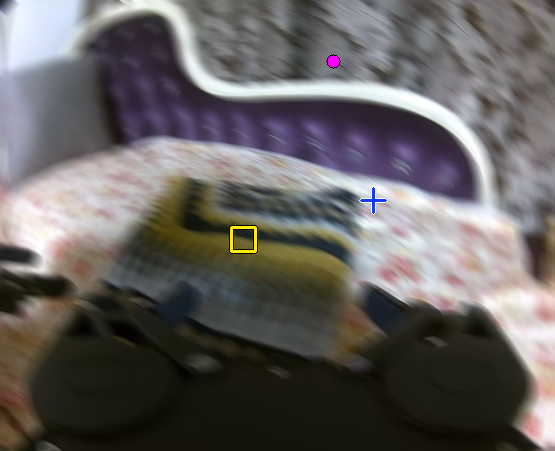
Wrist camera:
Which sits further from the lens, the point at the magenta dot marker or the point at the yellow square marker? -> point at the magenta dot marker
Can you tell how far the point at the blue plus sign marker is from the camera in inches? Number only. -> 16
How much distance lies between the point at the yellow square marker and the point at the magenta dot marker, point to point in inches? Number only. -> 18
